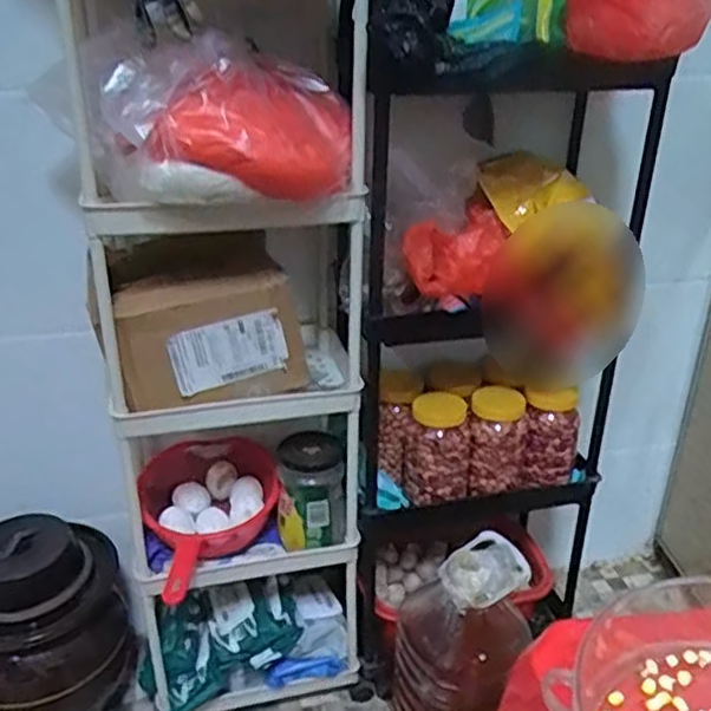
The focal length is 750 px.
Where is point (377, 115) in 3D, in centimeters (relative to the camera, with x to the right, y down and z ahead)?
(2.2, -23.8, 74.5)

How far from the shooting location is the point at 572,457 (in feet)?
3.338

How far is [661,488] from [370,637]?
57.4 cm

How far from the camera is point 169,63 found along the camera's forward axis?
68.1 centimetres

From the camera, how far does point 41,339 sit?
3.170 feet

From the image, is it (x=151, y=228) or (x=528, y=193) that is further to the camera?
(x=528, y=193)

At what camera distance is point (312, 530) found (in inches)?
37.56

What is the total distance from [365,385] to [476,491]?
23.8cm

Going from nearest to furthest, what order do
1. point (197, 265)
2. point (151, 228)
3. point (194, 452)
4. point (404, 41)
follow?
1. point (404, 41)
2. point (151, 228)
3. point (197, 265)
4. point (194, 452)

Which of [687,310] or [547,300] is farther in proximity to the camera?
[687,310]

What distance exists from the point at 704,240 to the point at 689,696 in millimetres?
746

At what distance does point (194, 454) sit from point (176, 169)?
484mm

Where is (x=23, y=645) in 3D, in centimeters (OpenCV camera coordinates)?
(-40.0, 34.9, 90.4)

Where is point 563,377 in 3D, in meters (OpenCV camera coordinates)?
(0.266, 0.028, 0.960)

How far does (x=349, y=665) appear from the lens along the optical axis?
106.5 cm

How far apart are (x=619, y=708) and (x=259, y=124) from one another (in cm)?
56.1

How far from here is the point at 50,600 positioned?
913mm

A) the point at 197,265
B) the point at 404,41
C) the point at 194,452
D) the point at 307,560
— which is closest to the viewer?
the point at 404,41

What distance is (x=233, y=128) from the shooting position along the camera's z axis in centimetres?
67.3

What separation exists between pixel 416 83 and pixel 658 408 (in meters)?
0.760

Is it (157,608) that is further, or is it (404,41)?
(157,608)

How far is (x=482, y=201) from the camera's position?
919 mm

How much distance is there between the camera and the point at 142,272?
2.743ft
